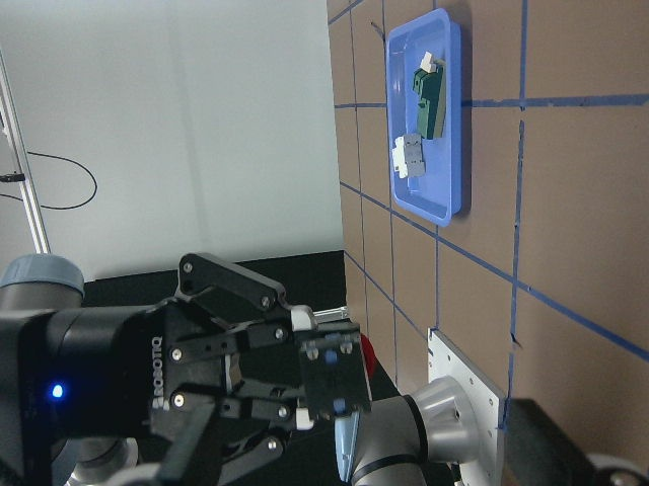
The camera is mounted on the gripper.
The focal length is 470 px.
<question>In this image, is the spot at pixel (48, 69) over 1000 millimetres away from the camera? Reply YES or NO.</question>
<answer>YES.</answer>
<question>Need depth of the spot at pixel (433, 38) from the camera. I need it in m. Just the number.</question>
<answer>0.775</answer>
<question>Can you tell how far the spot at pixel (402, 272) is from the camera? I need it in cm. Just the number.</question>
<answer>109.1</answer>
